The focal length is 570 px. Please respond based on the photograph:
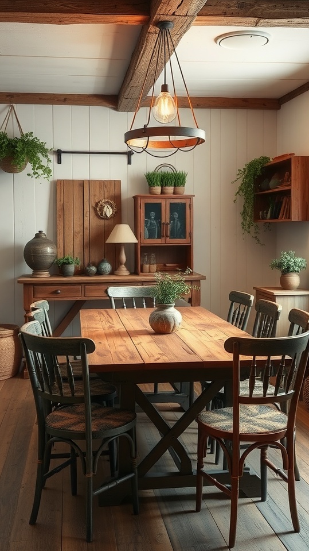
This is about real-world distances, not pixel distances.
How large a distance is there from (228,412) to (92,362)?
0.72 meters

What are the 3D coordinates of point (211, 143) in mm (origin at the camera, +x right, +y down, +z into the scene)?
(607, -1403, 6092)

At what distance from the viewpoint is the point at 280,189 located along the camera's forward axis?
540 cm

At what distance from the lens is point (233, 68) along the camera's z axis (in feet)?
15.9

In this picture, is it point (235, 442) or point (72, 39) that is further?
point (72, 39)

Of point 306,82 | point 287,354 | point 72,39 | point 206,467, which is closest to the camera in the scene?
point 287,354

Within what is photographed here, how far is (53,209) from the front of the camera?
586 centimetres

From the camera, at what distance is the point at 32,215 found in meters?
5.83

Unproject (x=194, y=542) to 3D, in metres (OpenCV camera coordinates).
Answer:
(0.17, 1.16, 2.47)

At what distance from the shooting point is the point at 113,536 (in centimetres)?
252

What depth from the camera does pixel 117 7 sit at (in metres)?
3.32

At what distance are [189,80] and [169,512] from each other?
386 centimetres

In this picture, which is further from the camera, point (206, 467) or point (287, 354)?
point (206, 467)

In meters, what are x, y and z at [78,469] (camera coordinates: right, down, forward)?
(-0.44, 1.14, 3.35)

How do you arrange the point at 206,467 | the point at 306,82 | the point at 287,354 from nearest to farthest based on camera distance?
1. the point at 287,354
2. the point at 206,467
3. the point at 306,82

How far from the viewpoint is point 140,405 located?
284 cm

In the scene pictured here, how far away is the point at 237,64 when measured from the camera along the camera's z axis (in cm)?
472

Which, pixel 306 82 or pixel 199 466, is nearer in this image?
pixel 199 466

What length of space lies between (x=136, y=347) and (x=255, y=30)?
2.37 m

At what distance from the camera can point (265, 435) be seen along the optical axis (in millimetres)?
2458

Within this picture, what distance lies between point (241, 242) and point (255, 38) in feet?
8.42

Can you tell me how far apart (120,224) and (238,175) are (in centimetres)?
145

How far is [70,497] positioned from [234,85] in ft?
13.4
